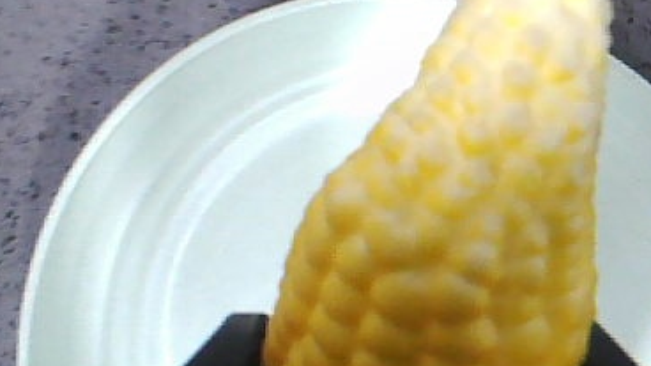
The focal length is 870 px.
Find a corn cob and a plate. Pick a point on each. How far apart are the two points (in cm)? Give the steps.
Corn cob: pixel (436, 310), depth: about 9.2 cm
Plate: pixel (176, 213), depth: about 24.8 cm
Gap in the image plane: about 7.0 cm
Depth gap = 24.8 - 9.2 = 15.6 cm
Straight-line distance = sqrt(gap in the image plane^2 + depth gap^2) = sqrt(7.0^2 + 15.6^2) = 17.1 cm
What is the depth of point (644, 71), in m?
0.234
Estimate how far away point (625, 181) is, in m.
0.224
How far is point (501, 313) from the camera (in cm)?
9.3
